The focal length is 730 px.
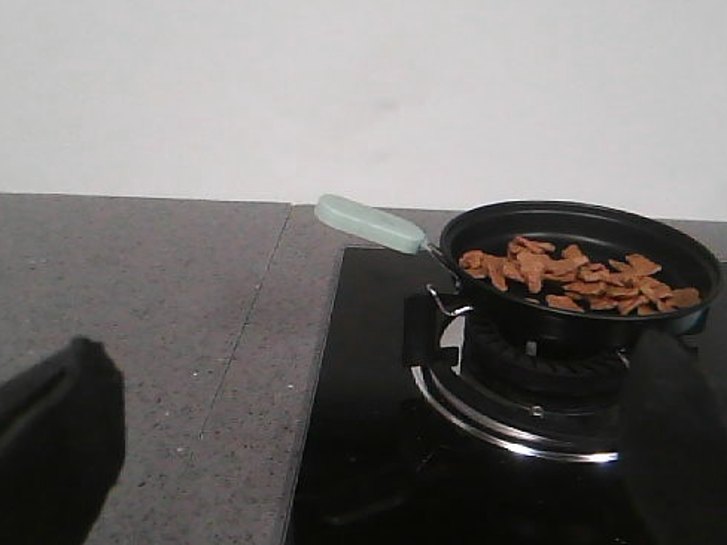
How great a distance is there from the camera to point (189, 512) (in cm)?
37.4

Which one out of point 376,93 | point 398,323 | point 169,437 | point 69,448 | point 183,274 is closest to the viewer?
point 69,448

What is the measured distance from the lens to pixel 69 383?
8.5 centimetres

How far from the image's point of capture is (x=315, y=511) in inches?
14.55

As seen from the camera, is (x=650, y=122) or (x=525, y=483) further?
(x=650, y=122)

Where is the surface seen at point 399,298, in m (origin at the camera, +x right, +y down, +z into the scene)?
(0.028, 0.020, 0.561)

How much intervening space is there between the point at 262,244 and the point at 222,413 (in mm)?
228

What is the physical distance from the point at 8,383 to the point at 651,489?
3.09 inches

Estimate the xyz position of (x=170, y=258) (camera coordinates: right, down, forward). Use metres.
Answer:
(-0.161, -0.012, 0.618)

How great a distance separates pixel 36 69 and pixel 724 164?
64.6 centimetres

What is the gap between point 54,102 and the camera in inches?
27.08

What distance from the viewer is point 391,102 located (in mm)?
671

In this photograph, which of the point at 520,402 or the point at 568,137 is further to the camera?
the point at 568,137

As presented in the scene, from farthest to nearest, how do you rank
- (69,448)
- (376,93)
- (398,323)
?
(376,93) → (398,323) → (69,448)

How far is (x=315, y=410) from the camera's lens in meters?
0.440

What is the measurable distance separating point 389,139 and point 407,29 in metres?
0.104

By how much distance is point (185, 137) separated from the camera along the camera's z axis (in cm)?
69.9

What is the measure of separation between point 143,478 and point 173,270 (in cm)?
23.5

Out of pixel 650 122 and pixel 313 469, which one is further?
pixel 650 122

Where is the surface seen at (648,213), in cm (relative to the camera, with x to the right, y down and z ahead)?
(28.2, -5.8, 71.3)

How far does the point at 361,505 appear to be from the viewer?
0.374 metres

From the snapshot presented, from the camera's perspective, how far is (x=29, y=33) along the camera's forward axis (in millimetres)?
657

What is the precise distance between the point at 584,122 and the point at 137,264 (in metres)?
0.418
